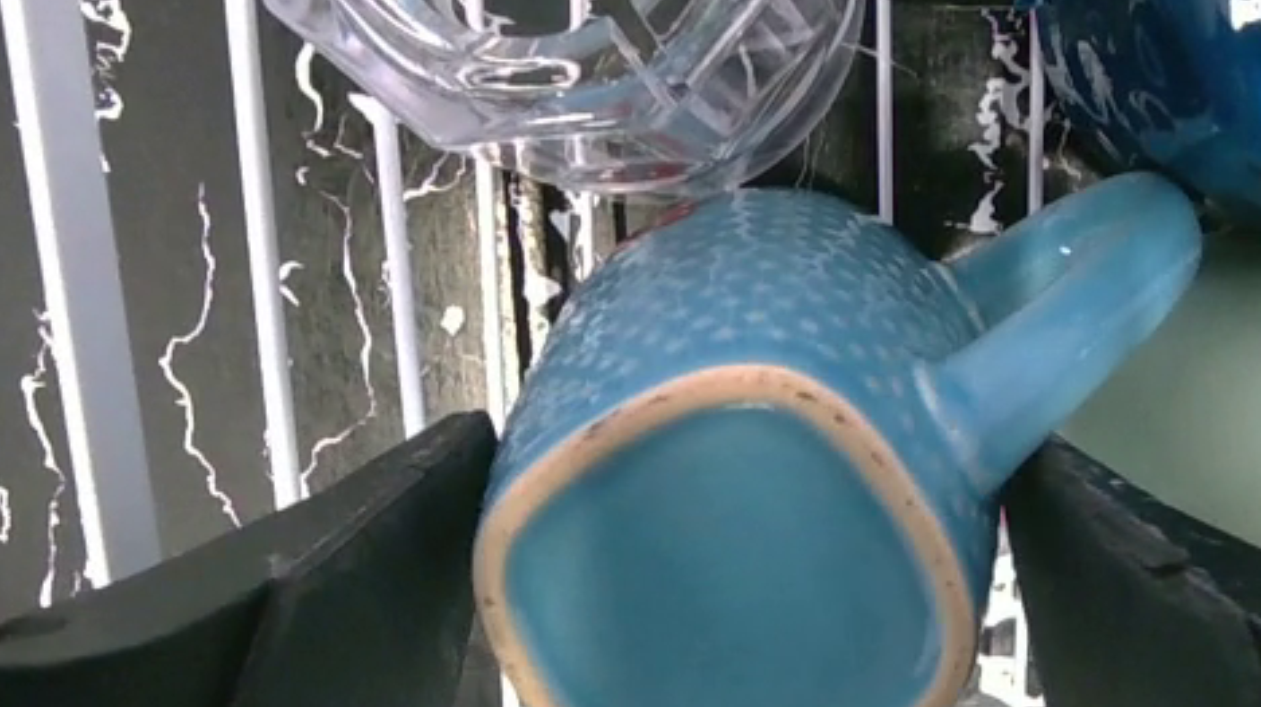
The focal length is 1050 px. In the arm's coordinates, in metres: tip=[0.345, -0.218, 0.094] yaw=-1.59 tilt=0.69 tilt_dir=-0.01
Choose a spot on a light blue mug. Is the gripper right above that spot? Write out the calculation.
Light blue mug: at (740, 598)
Where the gripper would land: (754, 446)
Gap right in the picture: about -0.001 m
Gap up in the picture: about -0.004 m
Picture right, in the arm's axes = (cos(yaw), sin(yaw)) = (cos(-1.59), sin(-1.59)) = (-0.019, -1.000)
Picture up, in the arm's axes = (-sin(yaw), cos(yaw)) = (1.000, -0.019)
Move = gap right * picture right + gap up * picture up = -0.001 * (-0.019, -1.000) + (-0.004) * (1.000, -0.019) = (-0.004, 0.001) m
Goal = tip + move = (0.345, -0.218) + (-0.004, 0.001) = (0.341, -0.217) m
Length of the move = sqrt((-0.004)^2 + 0.001^2) = 0.004 m
Lined up (within 0.02 m)? 0.004 < 0.02, so yes
